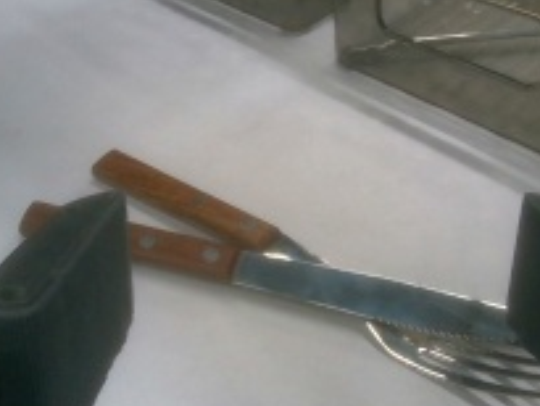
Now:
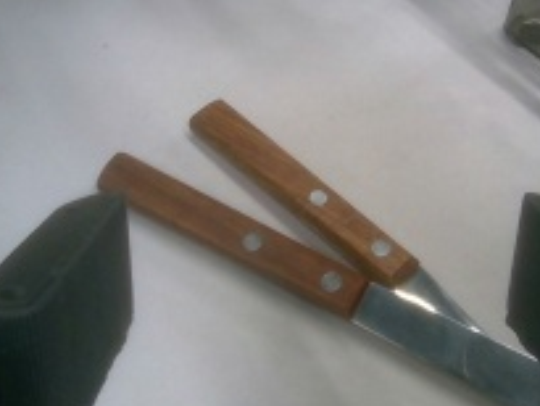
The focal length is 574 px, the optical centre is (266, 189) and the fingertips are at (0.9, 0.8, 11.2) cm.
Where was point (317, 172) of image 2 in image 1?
[196, 185]
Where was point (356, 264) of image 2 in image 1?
[229, 241]
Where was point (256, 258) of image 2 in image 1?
[150, 252]
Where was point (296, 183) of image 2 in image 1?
[178, 194]
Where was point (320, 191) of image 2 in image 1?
[198, 196]
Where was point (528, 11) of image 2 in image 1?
[351, 43]
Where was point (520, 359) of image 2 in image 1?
[362, 278]
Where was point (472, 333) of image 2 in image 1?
[324, 268]
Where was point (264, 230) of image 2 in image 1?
[155, 231]
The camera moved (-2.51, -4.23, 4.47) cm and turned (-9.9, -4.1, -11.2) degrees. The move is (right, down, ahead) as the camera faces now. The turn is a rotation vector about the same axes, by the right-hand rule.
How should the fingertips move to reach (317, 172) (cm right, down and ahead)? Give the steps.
Same point in image 1: (196, 185)
Lens distortion: small
Corrected for the turn = (196, 185) rotated by (9.9, 4.1, 11.2) degrees = (248, 76)
Disparity in y = 76 - 172 = -96 px
Pixels from centre = 76 - 189 = -113 px
Depth = (focal length · move down - pixels from centre · move ahead) / disparity = (574 · (-4.23) - (-113) · 4.47) / (-96) = (-2428.02 - (-505.11)) / (-96) = -1922.91 / (-96) = 20.0 cm
Right of the camera = (x - centre x) · depth / focal length = (317 - 266) · 20.0 / 574 = 1.8 cm
Down from the camera = (y - centre y) · depth / focal length = (172 - 189) · 20.0 / 574 = -0.6 cm
Offset = (right, down, depth) - fingertips = (1.8, -0.6, 20.0) - (0.9, 0.8, 11.2) = (0.9, -1.4, 8.8) cm
Between the fingers? no
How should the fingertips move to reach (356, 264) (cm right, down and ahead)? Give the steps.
Same point in image 1: (229, 241)
Lens distortion: small
Corrected for the turn = (229, 241) rotated by (9.9, 4.1, 11.2) degrees = (270, 138)
Disparity in y = 138 - 264 = -126 px
Pixels from centre = 138 - 189 = -51 px
Depth = (focal length · move down - pixels from centre · move ahead) / disparity = (574 · (-4.23) - (-51) · 4.47) / (-126) = (-2428.02 - (-227.97)) / (-126) = -2200.05 / (-126) = 17.5 cm
Right of the camera = (x - centre x) · depth / focal length = (356 - 266) · 17.5 / 574 = 2.7 cm
Down from the camera = (y - centre y) · depth / focal length = (264 - 189) · 17.5 / 574 = 2.3 cm
Offset = (right, down, depth) - fingertips = (2.7, 2.3, 17.5) - (0.9, 0.8, 11.2) = (1.8, 1.5, 6.3) cm
Between the fingers? no
